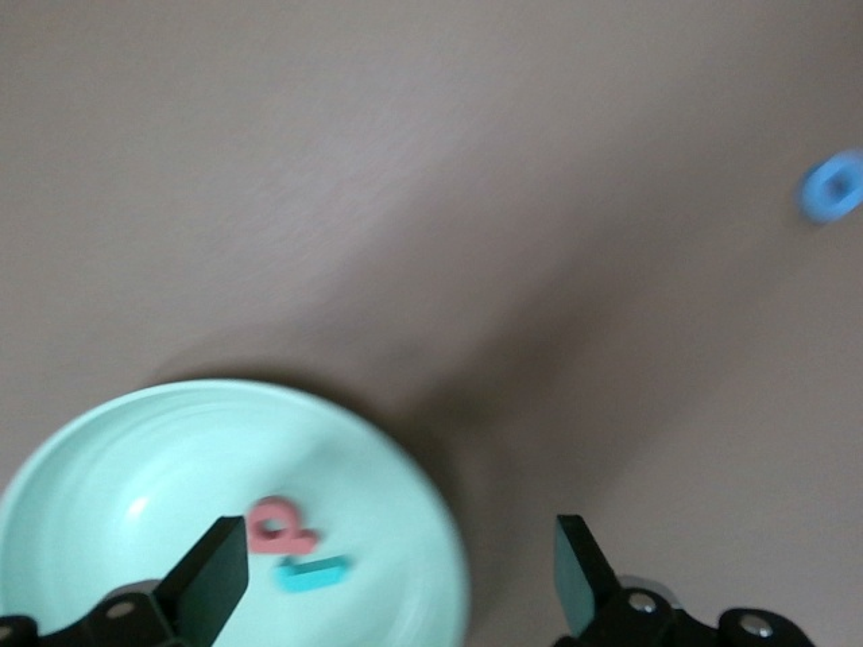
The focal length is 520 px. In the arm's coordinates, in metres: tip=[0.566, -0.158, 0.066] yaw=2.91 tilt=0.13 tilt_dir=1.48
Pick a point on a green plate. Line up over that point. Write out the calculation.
Green plate: pixel (122, 458)
Where the gripper would land: (407, 459)
Offset right in the picture ≈ -0.123 m
Offset up in the picture ≈ -0.004 m
Picture right, in the arm's axes = (cos(yaw), sin(yaw)) = (cos(2.91), sin(2.91)) = (-0.973, 0.230)
Picture up, in the arm's axes = (-sin(yaw), cos(yaw)) = (-0.230, -0.973)
Move = offset right × picture right + offset up × picture up = -0.123 × (-0.973, 0.230) + (-0.004) × (-0.230, -0.973) = (0.121, -0.024) m
Target = tip + move = (0.566, -0.158) + (0.121, -0.024) = (0.687, -0.182) m
Length of the move = √(0.121² + (-0.024)²) = 0.123 m
Lined up to begin with (within 0.02 m)? 0.123 ≥ 0.02, so no
